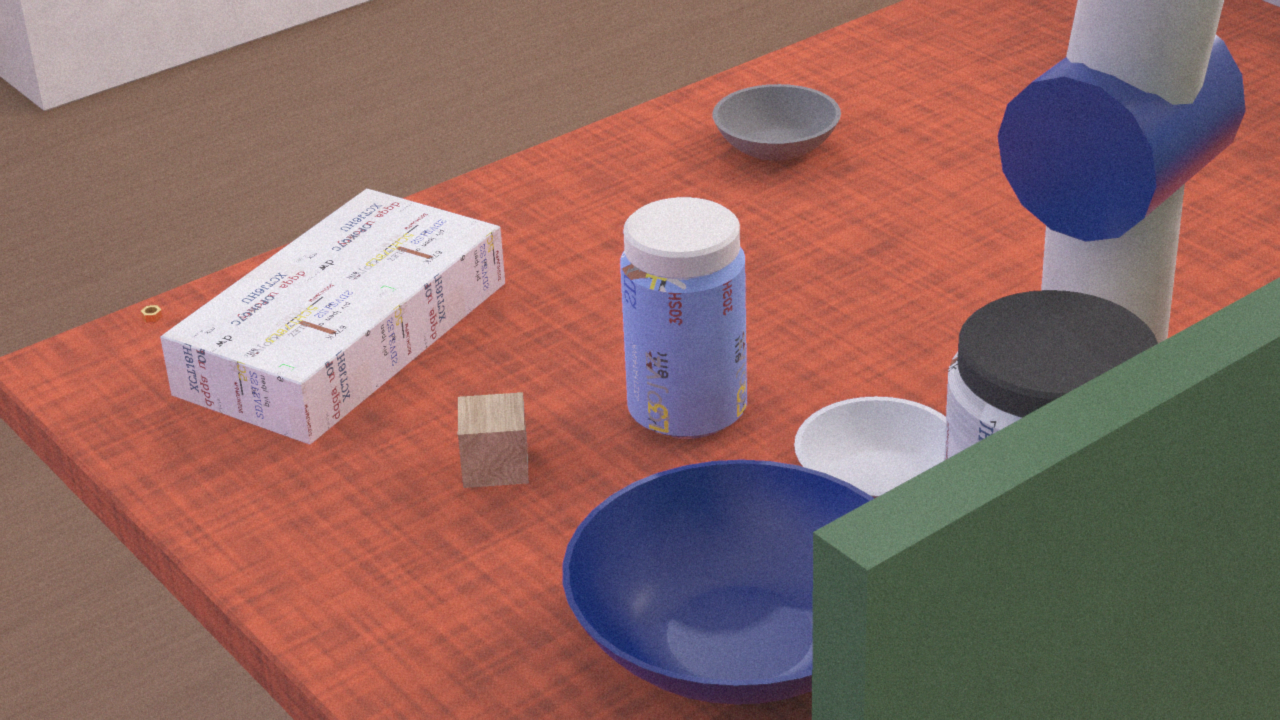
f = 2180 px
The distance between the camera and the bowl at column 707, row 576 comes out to 0.990 meters.
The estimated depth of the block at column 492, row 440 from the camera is 1.046 meters.
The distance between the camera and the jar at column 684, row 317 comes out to 1.040 meters.
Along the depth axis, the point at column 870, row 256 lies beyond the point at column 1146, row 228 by 0.248 meters.
